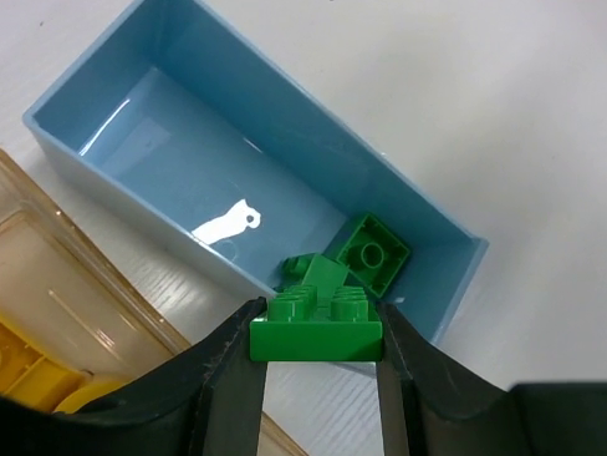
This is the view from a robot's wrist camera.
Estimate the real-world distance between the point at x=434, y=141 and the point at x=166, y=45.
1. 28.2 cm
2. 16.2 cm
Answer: 2. 16.2 cm
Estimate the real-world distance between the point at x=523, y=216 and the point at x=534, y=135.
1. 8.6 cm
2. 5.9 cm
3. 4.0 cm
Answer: 2. 5.9 cm
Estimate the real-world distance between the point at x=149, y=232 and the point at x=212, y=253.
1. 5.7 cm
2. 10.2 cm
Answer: 1. 5.7 cm
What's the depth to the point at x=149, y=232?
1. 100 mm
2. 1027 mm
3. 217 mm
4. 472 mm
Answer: 3. 217 mm
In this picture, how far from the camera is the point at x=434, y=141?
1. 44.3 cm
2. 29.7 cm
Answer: 2. 29.7 cm
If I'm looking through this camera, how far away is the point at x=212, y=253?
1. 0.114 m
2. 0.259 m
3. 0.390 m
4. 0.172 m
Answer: 4. 0.172 m
